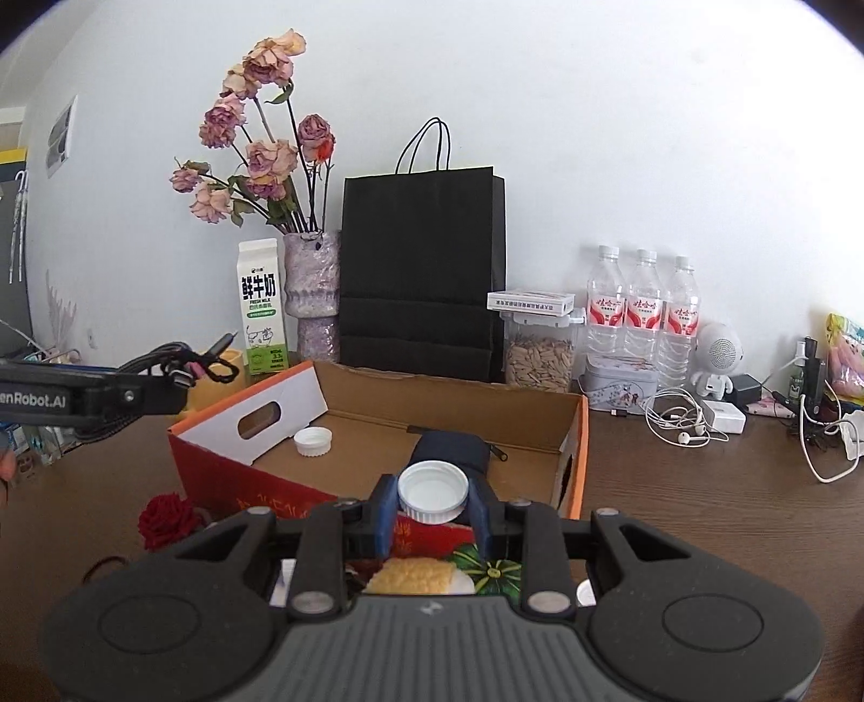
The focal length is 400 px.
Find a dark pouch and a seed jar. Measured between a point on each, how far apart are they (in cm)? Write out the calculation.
Dark pouch: pixel (453, 449), depth ≈ 36.5 cm
Seed jar: pixel (540, 351), depth ≈ 54.5 cm
Difference in the image plane ≈ 16.9 cm
Depth difference = 54.5 − 36.5 = 18.0 cm
Straight-line distance = √(difference in the image plane² + depth difference²) = √(16.9² + 18.0²) = 24.7 cm
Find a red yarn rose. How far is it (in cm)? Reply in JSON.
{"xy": [164, 521], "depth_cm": 24.4}
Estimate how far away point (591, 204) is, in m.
0.557
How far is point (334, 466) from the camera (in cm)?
39.2
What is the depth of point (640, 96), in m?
0.459
